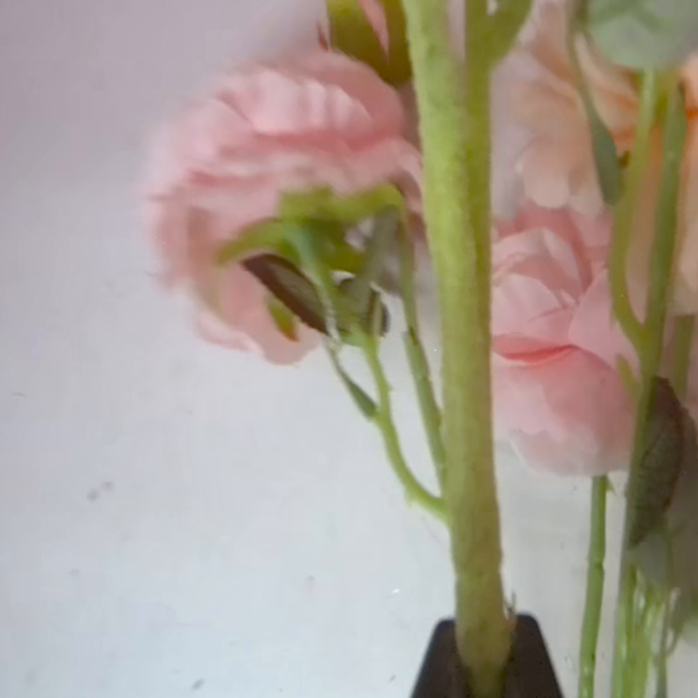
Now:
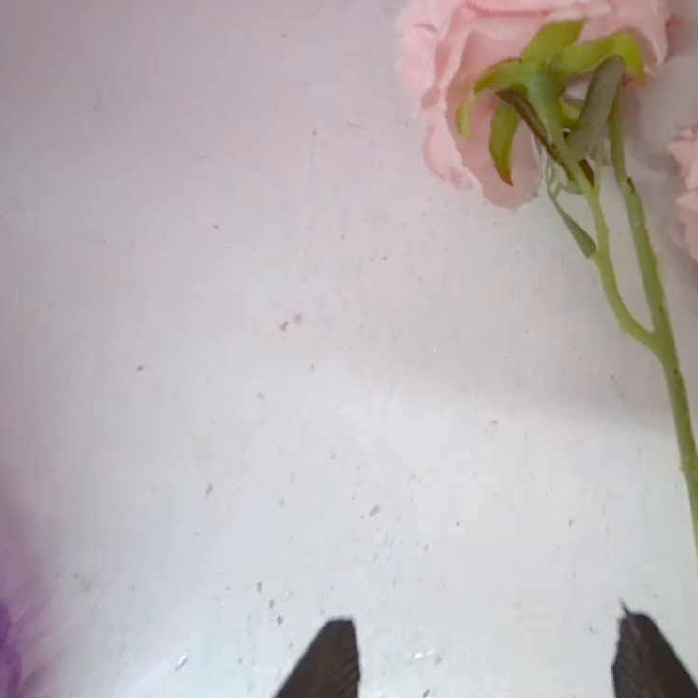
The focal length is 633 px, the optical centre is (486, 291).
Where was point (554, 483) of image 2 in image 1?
[375, 638]
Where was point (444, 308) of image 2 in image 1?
[252, 461]
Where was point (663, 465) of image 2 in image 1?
hidden
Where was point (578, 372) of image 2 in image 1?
[390, 517]
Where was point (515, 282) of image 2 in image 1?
[322, 427]
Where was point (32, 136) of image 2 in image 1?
out of view
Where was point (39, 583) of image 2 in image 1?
out of view
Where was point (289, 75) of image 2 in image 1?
[80, 224]
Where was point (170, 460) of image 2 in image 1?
out of view
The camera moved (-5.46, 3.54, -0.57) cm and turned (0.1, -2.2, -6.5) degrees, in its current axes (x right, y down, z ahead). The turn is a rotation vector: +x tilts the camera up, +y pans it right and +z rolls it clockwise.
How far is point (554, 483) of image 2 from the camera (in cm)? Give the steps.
In image 1: (375, 638)
Lens distortion: small, but non-square pixels can throw off triangulation
Depth by eye ≈ 18.5 cm
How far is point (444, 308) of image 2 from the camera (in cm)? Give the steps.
In image 1: (252, 461)
Lens distortion: small, but non-square pixels can throw off triangulation
Depth by eye ≈ 19.8 cm
